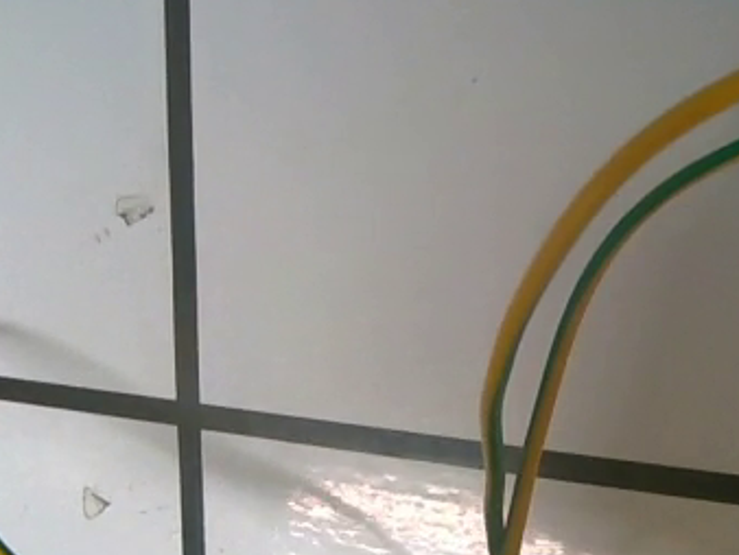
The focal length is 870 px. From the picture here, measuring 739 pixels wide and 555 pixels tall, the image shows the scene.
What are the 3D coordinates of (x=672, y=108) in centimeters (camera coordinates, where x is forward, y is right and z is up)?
(9.9, 3.6, 2.0)

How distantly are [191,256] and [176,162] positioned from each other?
13 millimetres

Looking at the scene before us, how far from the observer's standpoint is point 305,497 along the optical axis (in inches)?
4.99

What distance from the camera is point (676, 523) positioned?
106 millimetres

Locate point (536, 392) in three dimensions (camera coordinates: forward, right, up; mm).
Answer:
(111, 22, -15)

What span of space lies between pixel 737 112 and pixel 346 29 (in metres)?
0.050

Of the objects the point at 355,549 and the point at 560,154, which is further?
the point at 355,549

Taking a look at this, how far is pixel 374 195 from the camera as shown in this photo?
0.115 metres

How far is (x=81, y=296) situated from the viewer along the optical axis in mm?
136

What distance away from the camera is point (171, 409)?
0.133 meters

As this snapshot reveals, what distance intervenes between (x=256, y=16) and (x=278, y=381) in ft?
0.164

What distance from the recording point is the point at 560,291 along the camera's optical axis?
0.107 meters

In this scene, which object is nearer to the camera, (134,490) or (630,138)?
(630,138)

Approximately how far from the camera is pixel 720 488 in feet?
0.338

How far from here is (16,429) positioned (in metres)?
0.146

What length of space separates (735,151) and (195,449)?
8.7cm

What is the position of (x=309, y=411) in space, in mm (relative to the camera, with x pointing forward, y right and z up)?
(124, -8, -19)

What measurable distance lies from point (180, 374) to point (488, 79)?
63 mm

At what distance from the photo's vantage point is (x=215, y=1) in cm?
12.0

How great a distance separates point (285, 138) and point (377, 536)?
0.057 m

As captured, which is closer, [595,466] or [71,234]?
[595,466]
